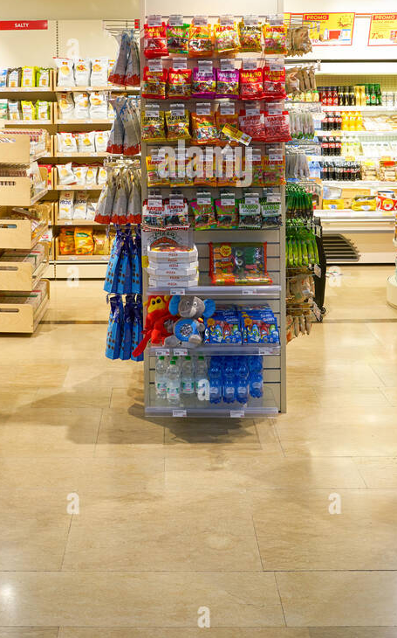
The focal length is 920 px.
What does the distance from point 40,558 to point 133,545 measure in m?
0.39

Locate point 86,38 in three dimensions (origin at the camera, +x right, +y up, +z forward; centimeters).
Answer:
(-133, 332, 1066)

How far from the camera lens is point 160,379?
219 inches

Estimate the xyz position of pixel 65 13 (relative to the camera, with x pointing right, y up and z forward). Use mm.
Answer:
(-1610, 3657, 10776)

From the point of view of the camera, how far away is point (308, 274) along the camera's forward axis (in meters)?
5.86

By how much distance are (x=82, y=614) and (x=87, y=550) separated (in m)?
0.53

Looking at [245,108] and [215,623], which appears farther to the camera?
[245,108]

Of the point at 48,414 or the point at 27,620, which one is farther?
the point at 48,414

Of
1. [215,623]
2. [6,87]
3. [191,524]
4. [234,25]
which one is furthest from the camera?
[6,87]

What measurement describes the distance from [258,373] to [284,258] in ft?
2.29

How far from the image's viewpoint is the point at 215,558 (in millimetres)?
3949

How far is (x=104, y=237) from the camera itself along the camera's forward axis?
10.6 metres

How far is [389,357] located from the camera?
277 inches

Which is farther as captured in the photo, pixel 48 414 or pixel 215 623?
pixel 48 414

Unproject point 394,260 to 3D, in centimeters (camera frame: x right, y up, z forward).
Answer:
(239, 72, 1121)

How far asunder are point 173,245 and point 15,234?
8.77ft

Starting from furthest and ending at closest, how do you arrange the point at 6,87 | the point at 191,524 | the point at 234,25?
the point at 6,87, the point at 234,25, the point at 191,524

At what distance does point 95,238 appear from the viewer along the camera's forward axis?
35.0 feet

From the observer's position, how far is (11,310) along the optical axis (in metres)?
7.68

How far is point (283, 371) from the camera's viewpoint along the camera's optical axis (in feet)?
18.6

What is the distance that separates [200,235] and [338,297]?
4044 mm

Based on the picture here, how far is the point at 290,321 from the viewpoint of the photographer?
583 centimetres

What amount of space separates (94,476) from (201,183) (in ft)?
5.59
